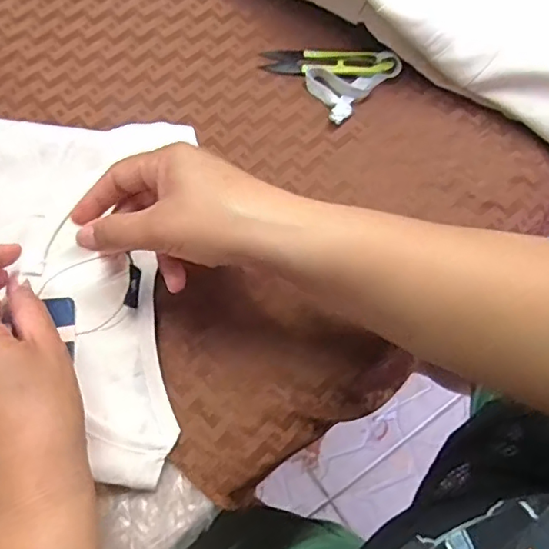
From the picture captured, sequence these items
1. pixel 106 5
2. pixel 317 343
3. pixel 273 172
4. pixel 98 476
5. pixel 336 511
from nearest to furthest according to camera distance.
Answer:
pixel 98 476
pixel 317 343
pixel 273 172
pixel 106 5
pixel 336 511

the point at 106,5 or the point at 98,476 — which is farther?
the point at 106,5

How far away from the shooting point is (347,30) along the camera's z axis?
0.43 metres

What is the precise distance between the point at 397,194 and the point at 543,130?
0.372 feet

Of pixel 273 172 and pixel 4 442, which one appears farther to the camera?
pixel 273 172

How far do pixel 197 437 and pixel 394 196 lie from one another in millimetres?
206

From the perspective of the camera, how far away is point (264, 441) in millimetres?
329

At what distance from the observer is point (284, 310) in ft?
1.18

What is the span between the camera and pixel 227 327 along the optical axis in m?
0.36

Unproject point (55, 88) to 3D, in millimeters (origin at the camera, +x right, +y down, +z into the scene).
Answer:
(-164, -139, 419)

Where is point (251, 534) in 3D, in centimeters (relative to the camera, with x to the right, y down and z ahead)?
(-2.1, 24.0, 51.5)

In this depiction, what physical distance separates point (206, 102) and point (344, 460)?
736 millimetres

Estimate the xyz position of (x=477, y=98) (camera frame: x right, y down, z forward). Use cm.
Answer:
(14.9, -13.0, 41.1)

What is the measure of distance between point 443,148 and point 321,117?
92 millimetres

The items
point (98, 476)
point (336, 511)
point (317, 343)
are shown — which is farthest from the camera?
point (336, 511)

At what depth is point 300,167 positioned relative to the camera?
1.315 feet

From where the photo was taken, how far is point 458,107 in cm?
41.8

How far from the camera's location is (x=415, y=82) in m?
0.42

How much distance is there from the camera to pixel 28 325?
281 mm

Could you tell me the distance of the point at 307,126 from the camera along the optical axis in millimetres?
417

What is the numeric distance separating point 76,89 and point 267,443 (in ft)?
0.96

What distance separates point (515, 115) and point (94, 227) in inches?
11.81
